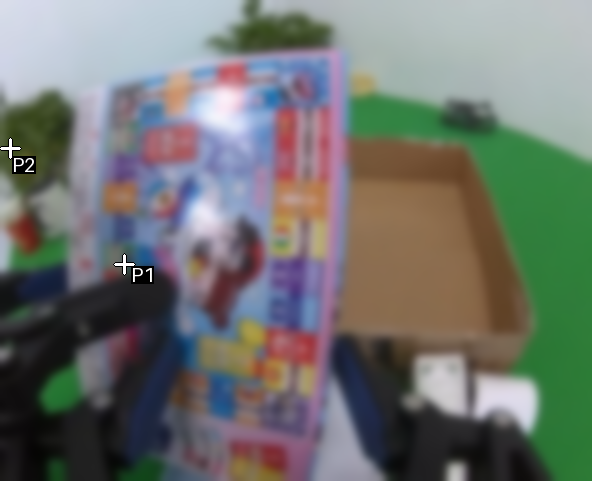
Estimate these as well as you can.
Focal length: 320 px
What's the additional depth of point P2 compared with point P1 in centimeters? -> Roughly 42.8 cm.
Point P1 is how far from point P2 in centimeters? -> Around 81.5 cm, point to point.
